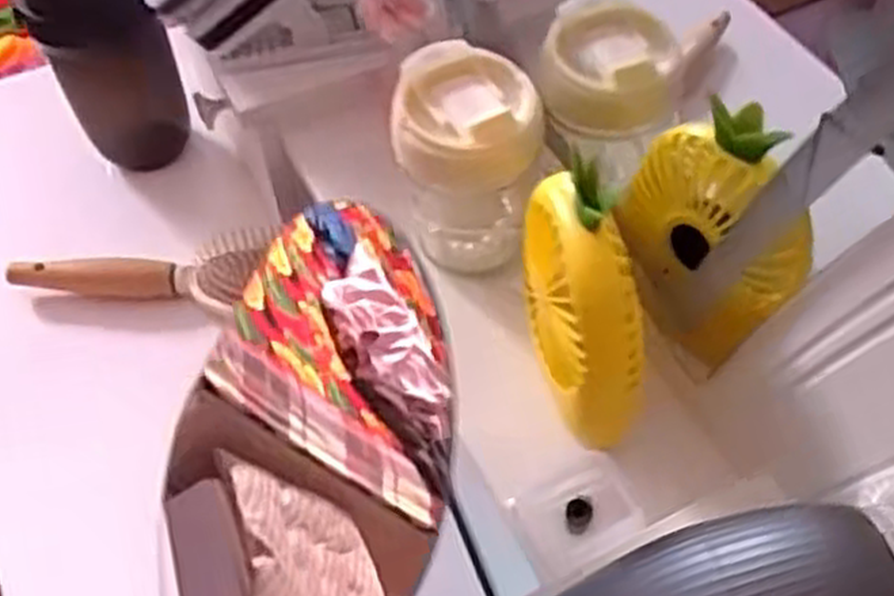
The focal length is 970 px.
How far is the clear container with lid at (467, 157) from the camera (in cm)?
51.0
